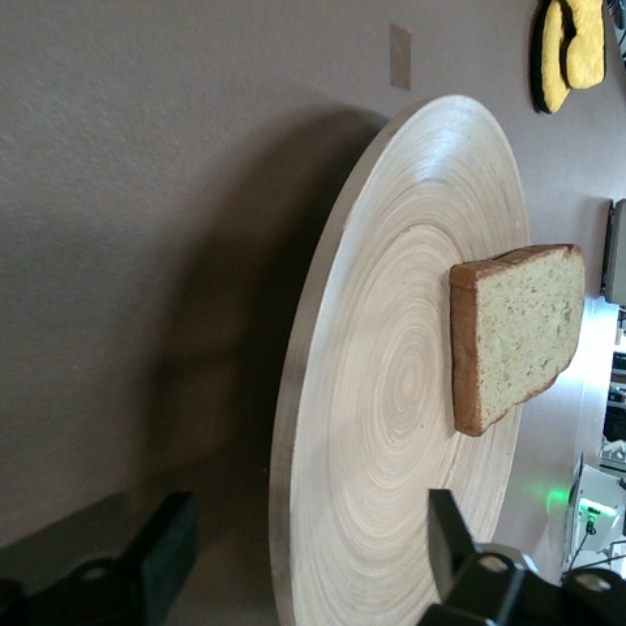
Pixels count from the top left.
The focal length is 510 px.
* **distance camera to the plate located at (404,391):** 0.29 meters
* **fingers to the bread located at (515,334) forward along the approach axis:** 0.19 meters
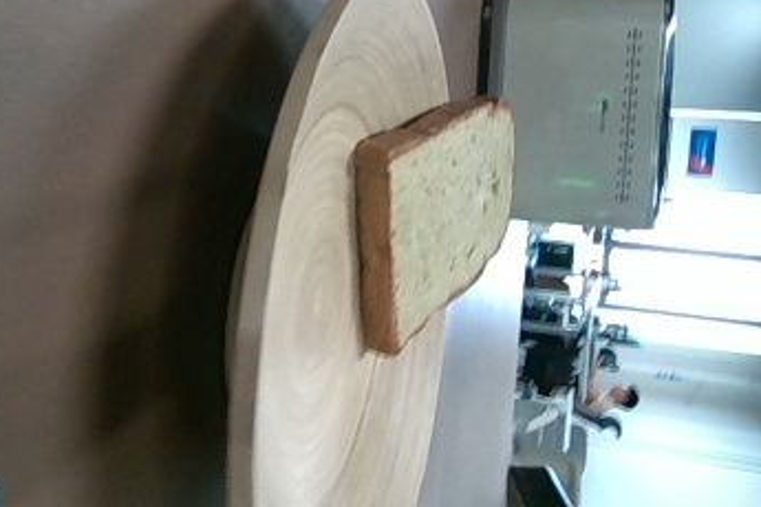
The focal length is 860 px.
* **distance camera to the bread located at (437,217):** 0.44 meters
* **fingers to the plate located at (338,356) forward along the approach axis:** 0.23 meters
